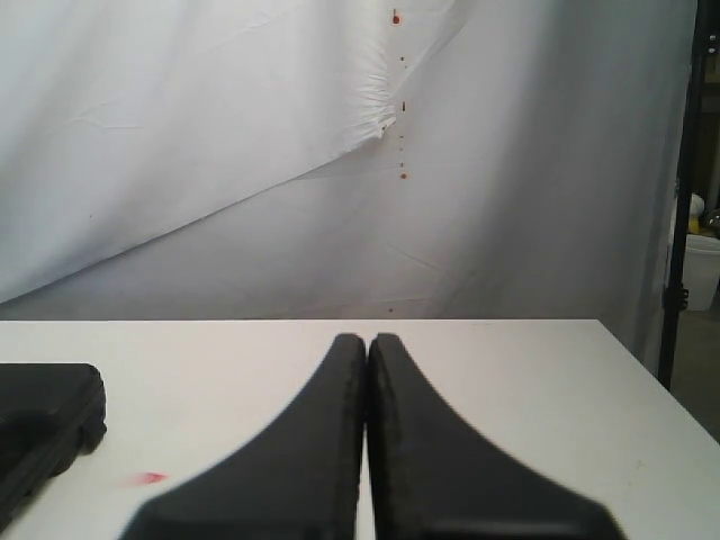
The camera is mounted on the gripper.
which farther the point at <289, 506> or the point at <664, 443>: the point at <664, 443>
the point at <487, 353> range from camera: 643 mm
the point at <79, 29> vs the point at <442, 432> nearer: the point at <442, 432>
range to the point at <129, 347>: 649 mm
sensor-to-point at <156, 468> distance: 452 mm
